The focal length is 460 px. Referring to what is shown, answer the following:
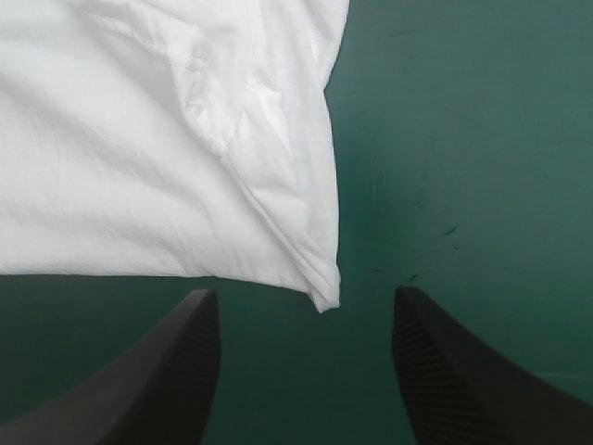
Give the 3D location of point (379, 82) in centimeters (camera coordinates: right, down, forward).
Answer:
(4.3, -6.1, 23.6)

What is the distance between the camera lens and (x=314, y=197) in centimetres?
23.9

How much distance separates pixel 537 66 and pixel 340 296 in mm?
154

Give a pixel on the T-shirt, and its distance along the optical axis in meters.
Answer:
[140,157], 0.244 meters

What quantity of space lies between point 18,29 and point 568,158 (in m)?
0.293

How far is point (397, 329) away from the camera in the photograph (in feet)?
0.379

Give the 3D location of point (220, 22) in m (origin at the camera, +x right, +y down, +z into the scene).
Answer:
(-0.038, -0.090, 0.232)

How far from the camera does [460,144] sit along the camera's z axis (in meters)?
0.236

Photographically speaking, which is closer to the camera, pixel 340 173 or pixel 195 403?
pixel 195 403

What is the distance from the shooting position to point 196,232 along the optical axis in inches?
9.67

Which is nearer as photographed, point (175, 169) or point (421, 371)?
point (421, 371)

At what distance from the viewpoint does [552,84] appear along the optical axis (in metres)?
0.229

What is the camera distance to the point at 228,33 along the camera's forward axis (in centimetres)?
23.2

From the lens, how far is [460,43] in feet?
0.755

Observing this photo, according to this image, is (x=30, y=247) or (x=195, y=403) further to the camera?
(x=30, y=247)

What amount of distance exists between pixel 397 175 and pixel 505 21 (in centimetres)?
9.1

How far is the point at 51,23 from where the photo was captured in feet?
0.795

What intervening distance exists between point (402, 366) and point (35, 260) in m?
0.224
